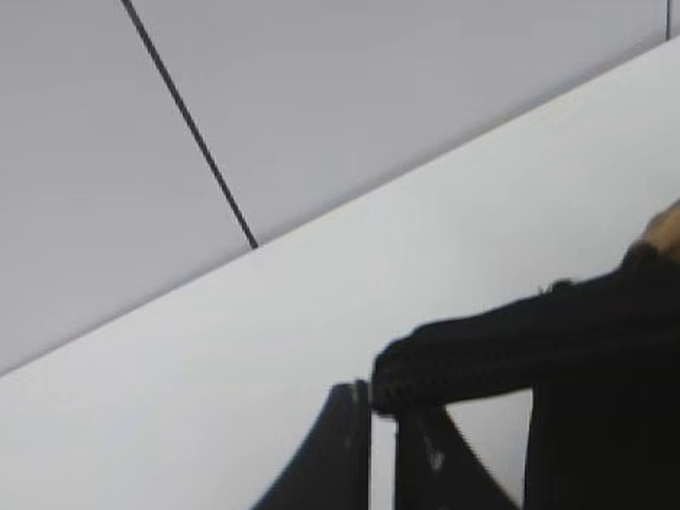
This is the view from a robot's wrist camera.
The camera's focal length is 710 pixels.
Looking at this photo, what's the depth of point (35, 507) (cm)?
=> Estimated at 43.5 cm.
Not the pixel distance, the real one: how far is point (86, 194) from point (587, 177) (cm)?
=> It comes to 32.8 cm.
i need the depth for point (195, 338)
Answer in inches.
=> Approximately 19.2 in.
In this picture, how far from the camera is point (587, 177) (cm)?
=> Roughly 47.4 cm from the viewpoint.
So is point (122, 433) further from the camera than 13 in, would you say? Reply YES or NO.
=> YES
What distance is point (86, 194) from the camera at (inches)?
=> Somewhere near 18.0 in.
